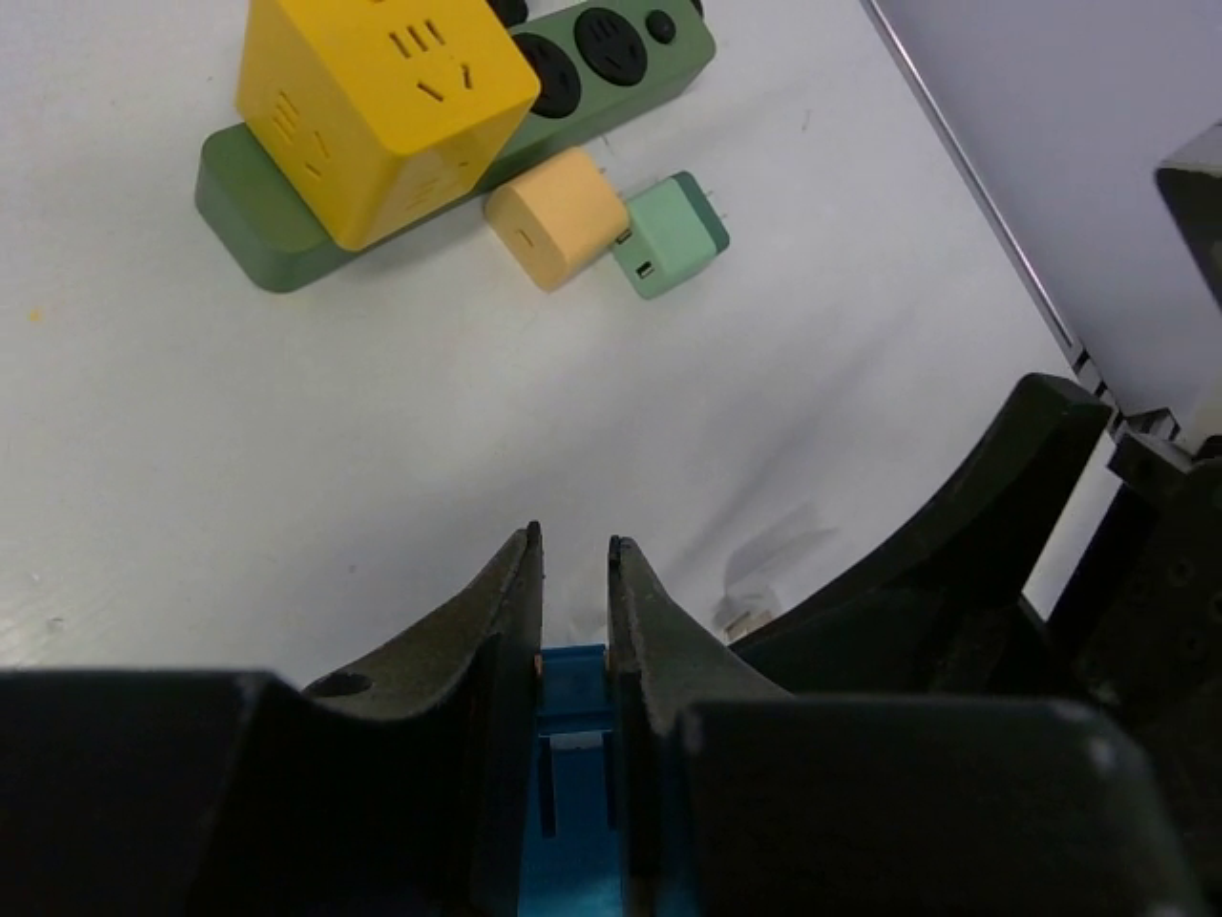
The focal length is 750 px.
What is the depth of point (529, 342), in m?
0.306
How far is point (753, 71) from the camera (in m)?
0.417
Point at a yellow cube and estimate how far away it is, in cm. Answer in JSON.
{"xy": [558, 214], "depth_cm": 29.2}
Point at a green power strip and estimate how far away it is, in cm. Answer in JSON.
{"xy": [249, 201], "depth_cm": 23.1}
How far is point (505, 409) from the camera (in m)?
0.294
